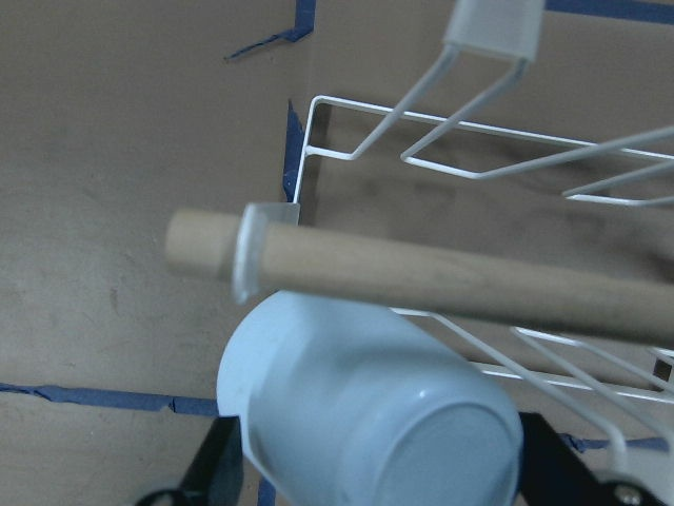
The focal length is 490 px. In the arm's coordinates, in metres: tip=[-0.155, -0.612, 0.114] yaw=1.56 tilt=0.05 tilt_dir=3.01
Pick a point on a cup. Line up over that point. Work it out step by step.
Cup: at (368, 410)
Spot straight below the gripper: (360, 349)
Offset right in the picture ≈ -0.005 m
Offset up in the picture ≈ 0.027 m (measured parallel to the ground, though from here the point appears below the landing spot)
Picture right, in the arm's axes = (cos(yaw), sin(yaw)) = (cos(1.56), sin(1.56)) = (0.011, 1.000)
Picture up, in the arm's axes = (-sin(yaw), cos(yaw)) = (-1.000, 0.011)
Move = offset right * picture right + offset up * picture up = -0.005 * (0.011, 1.000) + 0.027 * (-1.000, 0.011) = (-0.027, -0.005) m
Target = tip + move = (-0.155, -0.612) + (-0.027, -0.005) = (-0.182, -0.617) m
Length of the move = sqrt((-0.027)^2 + (-0.005)^2) = 0.027 m
Already lined up (within 0.02 m)? 0.027 >= 0.02, so no
